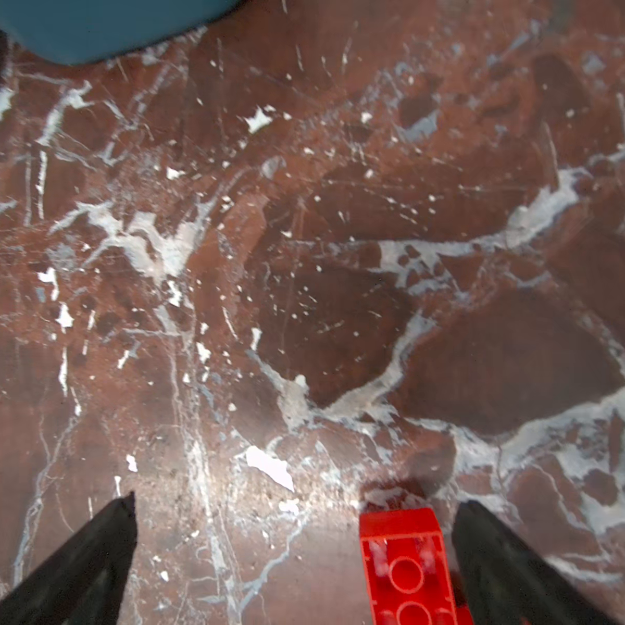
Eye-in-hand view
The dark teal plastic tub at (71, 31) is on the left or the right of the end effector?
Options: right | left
left
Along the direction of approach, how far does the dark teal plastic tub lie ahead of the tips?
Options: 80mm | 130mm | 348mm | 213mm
130mm
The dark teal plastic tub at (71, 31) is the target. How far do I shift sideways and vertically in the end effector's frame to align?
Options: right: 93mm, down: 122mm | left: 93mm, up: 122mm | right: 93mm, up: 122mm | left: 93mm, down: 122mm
left: 93mm, up: 122mm
